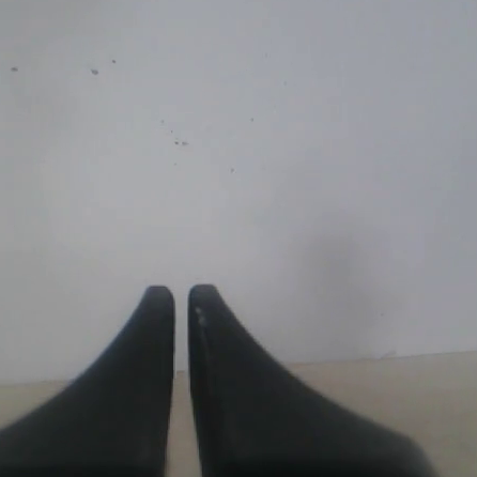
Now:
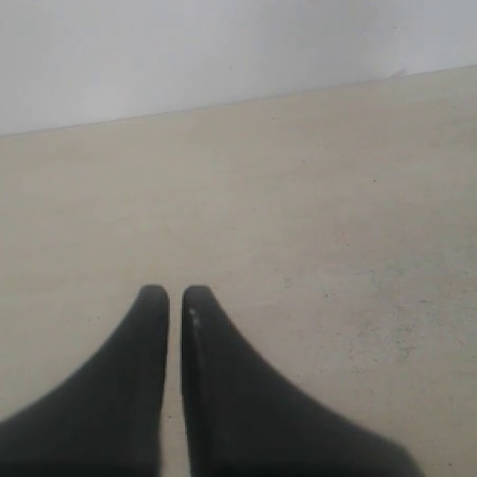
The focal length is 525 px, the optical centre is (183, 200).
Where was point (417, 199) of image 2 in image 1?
out of view
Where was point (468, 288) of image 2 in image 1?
out of view
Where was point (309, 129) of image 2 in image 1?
hidden
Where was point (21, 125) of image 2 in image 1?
[29, 377]
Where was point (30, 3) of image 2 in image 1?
[63, 273]
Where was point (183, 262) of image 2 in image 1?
out of view
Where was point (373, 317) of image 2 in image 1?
out of view
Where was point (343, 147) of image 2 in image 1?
hidden
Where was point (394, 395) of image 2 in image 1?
out of view
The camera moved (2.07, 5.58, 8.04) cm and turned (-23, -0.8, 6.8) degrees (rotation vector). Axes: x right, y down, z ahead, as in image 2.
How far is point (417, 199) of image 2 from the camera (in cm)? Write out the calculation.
Match in image 1: out of view, so can't triangulate
Depth by eye ≈ 43.3 cm
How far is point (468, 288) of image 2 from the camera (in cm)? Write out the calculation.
Match in image 1: out of view, so can't triangulate
Depth by eye ≈ 34.9 cm
